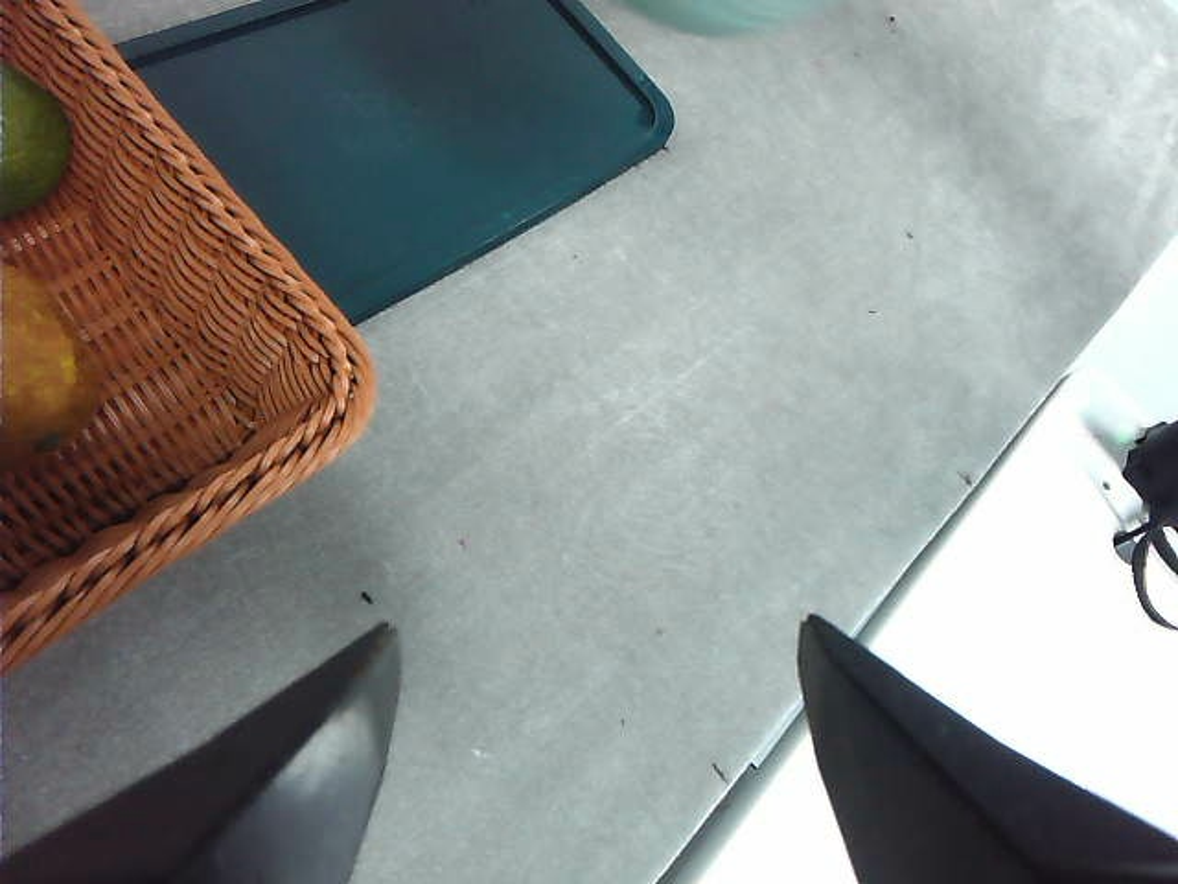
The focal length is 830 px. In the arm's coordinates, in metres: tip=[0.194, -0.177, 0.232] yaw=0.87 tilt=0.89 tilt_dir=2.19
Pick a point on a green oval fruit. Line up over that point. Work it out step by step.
Green oval fruit: pixel (34, 127)
Spot straight below the gripper: (432, 796)
Offset right in the picture ≈ -0.164 m
Offset up in the picture ≈ 0.203 m
Picture right, in the arm's axes = (cos(yaw), sin(yaw)) = (cos(0.87), sin(0.87)) = (0.645, 0.764)
Picture up, in the arm's axes = (-sin(yaw), cos(yaw)) = (-0.764, 0.645)
Move = offset right · picture right + offset up · picture up = -0.164 · (0.645, 0.764) + 0.203 · (-0.764, 0.645) = (-0.261, 0.006) m
Target = tip + move = (0.194, -0.177) + (-0.261, 0.006) = (-0.067, -0.171) m
Length of the move = √((-0.261)² + 0.006²) = 0.261 m
Already lined up (within 0.02 m)? 0.261 ≥ 0.02, so no
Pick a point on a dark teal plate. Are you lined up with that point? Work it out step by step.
Dark teal plate: pixel (398, 137)
Spot straight below the gripper: (432, 796)
Offset right in the picture ≈ -0.046 m
Offset up in the picture ≈ 0.291 m
Picture right, in the arm's axes = (cos(yaw), sin(yaw)) = (cos(0.87), sin(0.87)) = (0.645, 0.764)
Picture up, in the arm's axes = (-sin(yaw), cos(yaw)) = (-0.764, 0.645)
Move = offset right · picture right + offset up · picture up = -0.046 · (0.645, 0.764) + 0.291 · (-0.764, 0.645) = (-0.252, 0.153) m
Target = tip + move = (0.194, -0.177) + (-0.252, 0.153) = (-0.058, -0.024) m
Length of the move = √((-0.252)² + 0.153²) = 0.295 m
Lined up (within 0.02 m)? 0.295 ≥ 0.02, so no
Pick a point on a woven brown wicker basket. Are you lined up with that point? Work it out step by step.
Woven brown wicker basket: pixel (234, 372)
Spot straight below the gripper: (432, 796)
Offset right in the picture ≈ -0.091 m
Offset up in the picture ≈ 0.144 m
Picture right, in the arm's axes = (cos(yaw), sin(yaw)) = (cos(0.87), sin(0.87)) = (0.645, 0.764)
Picture up, in the arm's axes = (-sin(yaw), cos(yaw)) = (-0.764, 0.645)
Move = offset right · picture right + offset up · picture up = -0.091 · (0.645, 0.764) + 0.144 · (-0.764, 0.645) = (-0.169, 0.023) m
Target = tip + move = (0.194, -0.177) + (-0.169, 0.023) = (0.025, -0.154) m
Length of the move = √((-0.169)² + 0.023²) = 0.171 m
Lined up (within 0.02 m)? 0.171 ≥ 0.02, so no
